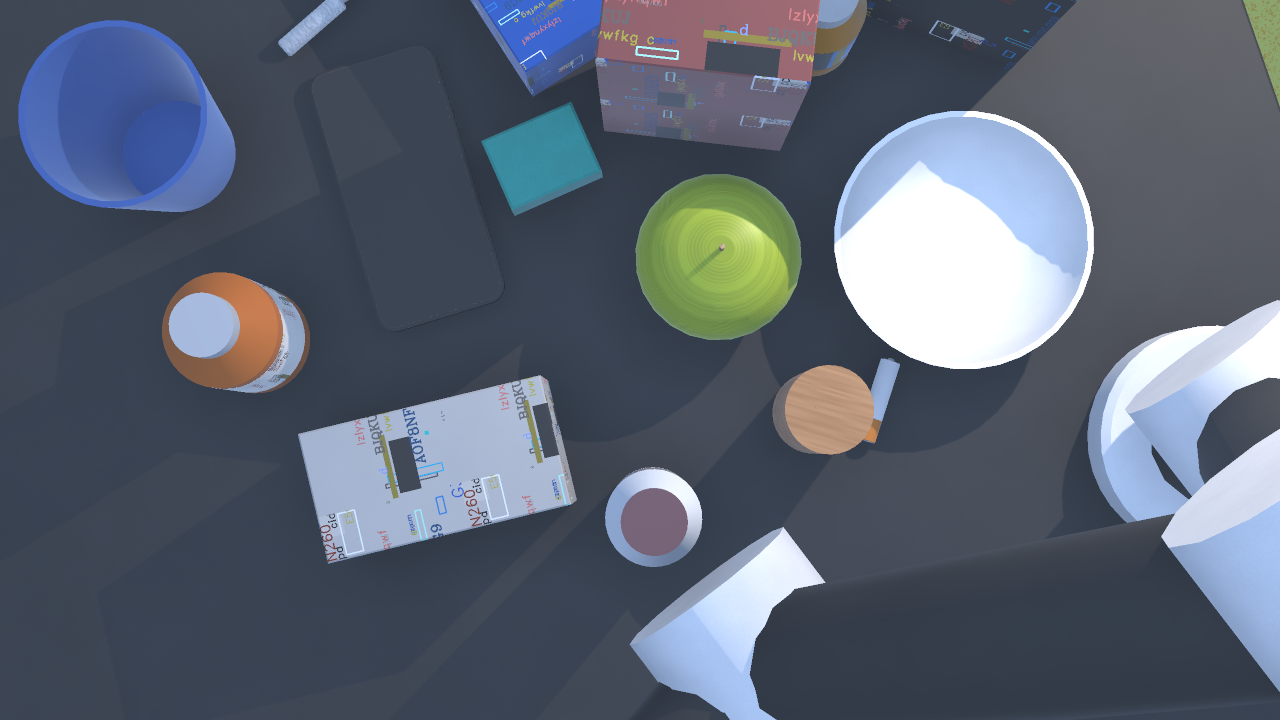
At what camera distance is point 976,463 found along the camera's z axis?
0.93 meters

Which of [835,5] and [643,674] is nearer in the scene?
[835,5]

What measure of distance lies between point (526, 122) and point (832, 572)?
285 mm

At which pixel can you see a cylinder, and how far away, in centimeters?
(823,410), 84.6 centimeters

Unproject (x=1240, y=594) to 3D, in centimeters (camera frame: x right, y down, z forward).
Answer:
(18.2, 7.1, 53.2)

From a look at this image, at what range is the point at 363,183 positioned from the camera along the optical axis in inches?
36.44

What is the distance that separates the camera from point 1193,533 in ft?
1.79

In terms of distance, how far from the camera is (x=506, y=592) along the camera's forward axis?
92.3 centimetres

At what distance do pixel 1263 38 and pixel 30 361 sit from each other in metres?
1.11

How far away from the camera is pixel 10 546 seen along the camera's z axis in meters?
0.93

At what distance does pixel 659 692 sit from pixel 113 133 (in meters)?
0.41

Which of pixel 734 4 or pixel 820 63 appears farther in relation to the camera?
pixel 820 63

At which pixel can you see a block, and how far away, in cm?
(542, 158), 90.9 cm

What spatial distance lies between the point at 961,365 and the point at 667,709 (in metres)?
0.24

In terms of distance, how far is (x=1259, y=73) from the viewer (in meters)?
0.94

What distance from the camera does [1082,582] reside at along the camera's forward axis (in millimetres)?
609

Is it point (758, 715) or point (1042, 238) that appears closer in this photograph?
point (758, 715)

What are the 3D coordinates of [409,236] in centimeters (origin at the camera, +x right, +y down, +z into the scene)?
(-12.1, -6.5, 92.4)

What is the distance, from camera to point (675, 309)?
2.854 feet
